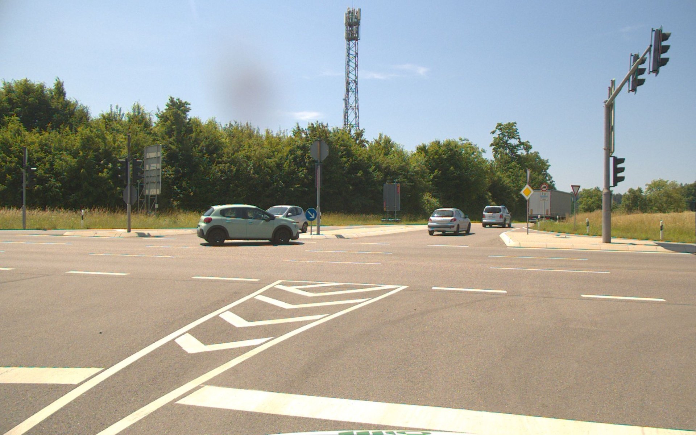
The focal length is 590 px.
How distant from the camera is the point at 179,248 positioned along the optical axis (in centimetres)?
2127

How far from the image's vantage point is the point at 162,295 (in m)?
10.4

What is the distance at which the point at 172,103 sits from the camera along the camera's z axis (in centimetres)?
5975

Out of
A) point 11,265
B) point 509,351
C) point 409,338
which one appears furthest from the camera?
point 11,265

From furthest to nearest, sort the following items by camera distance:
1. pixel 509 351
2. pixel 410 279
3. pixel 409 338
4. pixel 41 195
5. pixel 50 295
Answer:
pixel 41 195 > pixel 410 279 > pixel 50 295 > pixel 409 338 > pixel 509 351

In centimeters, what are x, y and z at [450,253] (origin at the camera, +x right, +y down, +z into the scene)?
(327, 128, 1970)

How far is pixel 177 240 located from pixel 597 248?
16896 mm

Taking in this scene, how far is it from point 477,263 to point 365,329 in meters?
9.72

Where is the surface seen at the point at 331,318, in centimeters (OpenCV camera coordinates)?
(-32, 143, 845)

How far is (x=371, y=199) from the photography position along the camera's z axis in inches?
2706

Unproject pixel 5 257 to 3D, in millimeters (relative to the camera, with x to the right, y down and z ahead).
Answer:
(-10387, 1229, 17472)

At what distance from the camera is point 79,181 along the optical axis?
48949mm

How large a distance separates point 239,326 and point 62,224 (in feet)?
104

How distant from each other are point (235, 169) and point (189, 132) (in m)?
6.90

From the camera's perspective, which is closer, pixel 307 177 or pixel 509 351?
pixel 509 351

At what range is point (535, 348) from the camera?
6701 millimetres

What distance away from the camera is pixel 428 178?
76.2 m

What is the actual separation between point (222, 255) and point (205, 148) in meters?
41.5

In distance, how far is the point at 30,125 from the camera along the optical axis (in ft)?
182

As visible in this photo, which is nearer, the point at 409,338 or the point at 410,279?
the point at 409,338

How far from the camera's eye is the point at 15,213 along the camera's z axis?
37382 mm

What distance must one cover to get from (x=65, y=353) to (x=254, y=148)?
52.3m

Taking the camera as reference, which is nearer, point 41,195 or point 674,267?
point 674,267
